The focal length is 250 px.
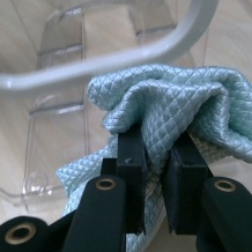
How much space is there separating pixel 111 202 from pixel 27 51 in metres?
0.26

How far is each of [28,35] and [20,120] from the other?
0.14m

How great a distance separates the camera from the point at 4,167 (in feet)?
0.61

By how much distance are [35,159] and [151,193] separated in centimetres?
12.2

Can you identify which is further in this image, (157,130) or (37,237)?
(157,130)

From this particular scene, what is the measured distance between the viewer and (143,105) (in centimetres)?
9.0

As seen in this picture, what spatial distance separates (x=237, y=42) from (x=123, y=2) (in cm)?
15.4

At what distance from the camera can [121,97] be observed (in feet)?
0.30

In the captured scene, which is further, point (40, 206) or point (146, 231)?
point (40, 206)

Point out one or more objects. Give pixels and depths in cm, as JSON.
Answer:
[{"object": "cloth", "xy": [238, 109], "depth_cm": 8.5}]

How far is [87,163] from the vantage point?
0.11 meters

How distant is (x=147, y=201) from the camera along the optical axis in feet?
0.30

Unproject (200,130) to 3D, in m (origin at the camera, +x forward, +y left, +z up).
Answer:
(0.092, -0.027, -0.001)

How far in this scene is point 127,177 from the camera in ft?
0.24

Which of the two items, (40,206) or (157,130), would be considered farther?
(40,206)

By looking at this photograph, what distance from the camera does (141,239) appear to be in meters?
0.09

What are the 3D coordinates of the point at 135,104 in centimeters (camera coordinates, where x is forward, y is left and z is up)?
(9.0, -0.3, 0.8)

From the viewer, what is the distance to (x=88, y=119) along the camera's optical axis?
20.2 cm
